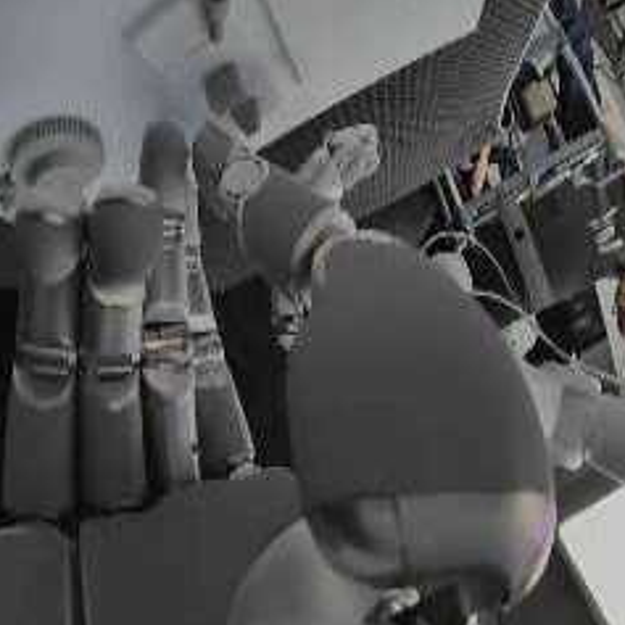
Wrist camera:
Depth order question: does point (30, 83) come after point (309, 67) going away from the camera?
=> No.
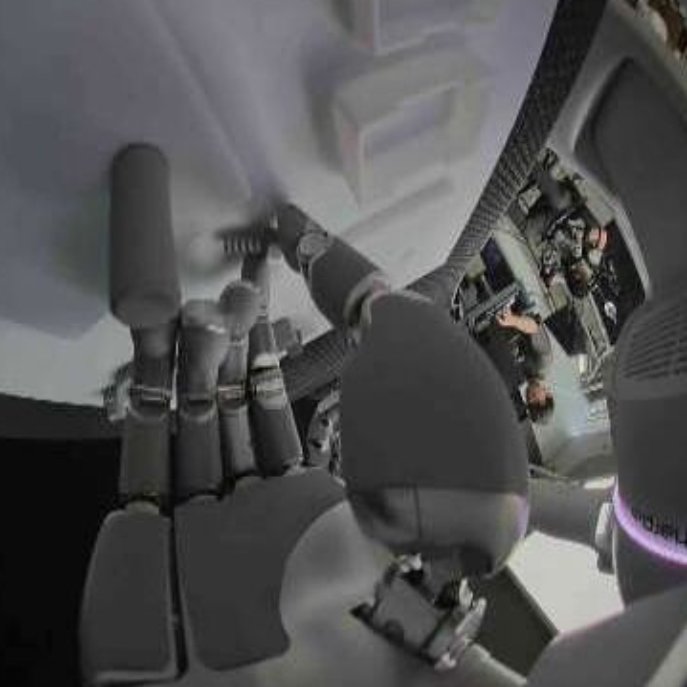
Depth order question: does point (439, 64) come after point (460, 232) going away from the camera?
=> No.
